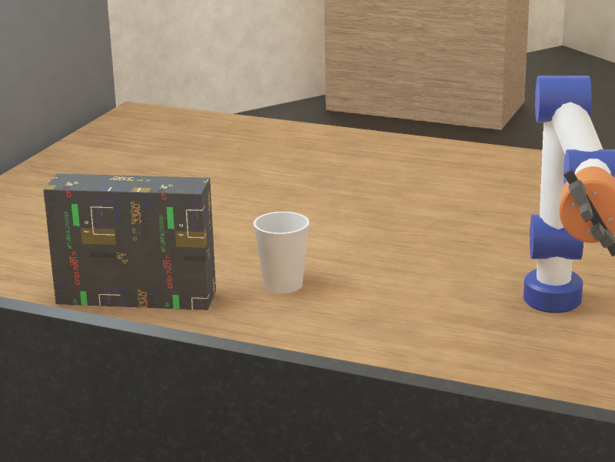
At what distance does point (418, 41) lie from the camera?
496.3 cm

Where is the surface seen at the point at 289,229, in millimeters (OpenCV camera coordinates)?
(-26, -3, 1865)

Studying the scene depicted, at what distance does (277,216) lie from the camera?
1.861 meters

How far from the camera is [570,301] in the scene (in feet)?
5.784

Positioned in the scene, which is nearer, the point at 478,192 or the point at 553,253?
the point at 553,253

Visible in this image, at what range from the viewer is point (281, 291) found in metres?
1.839

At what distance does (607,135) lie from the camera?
490.0 cm

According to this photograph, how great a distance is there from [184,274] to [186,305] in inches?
1.83

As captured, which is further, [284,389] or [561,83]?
[561,83]

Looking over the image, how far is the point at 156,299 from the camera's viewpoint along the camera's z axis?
180.1 cm

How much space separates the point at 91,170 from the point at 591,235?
3.545ft

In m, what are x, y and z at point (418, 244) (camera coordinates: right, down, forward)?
(0.167, 0.020, 1.984)

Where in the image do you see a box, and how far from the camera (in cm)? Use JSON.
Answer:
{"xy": [131, 241], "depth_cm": 177.0}

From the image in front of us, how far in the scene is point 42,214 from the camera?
2.120 m

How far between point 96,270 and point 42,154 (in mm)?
642

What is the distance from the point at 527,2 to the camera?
5080 mm

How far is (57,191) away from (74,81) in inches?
31.94

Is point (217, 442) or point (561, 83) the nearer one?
point (217, 442)
